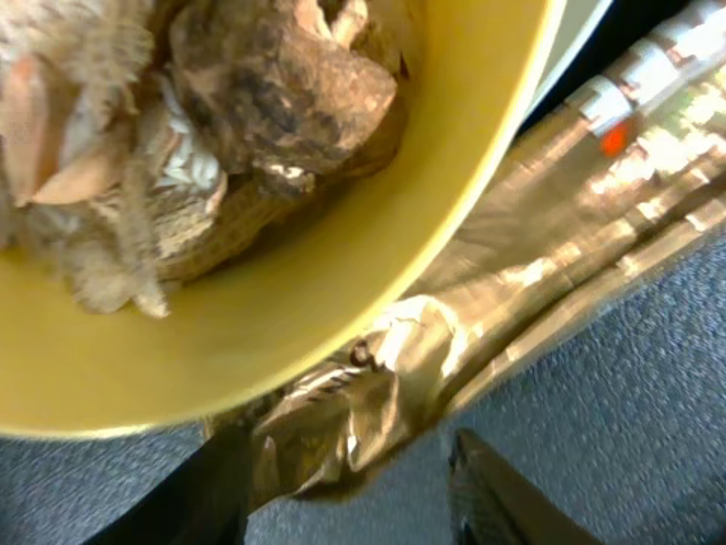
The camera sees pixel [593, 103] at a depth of 8.8 cm.
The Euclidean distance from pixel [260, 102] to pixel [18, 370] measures 5.4 cm.
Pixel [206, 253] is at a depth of 7.7 cm.
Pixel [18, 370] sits 7.0 cm from the camera.
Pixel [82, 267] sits 7.8 cm from the camera.
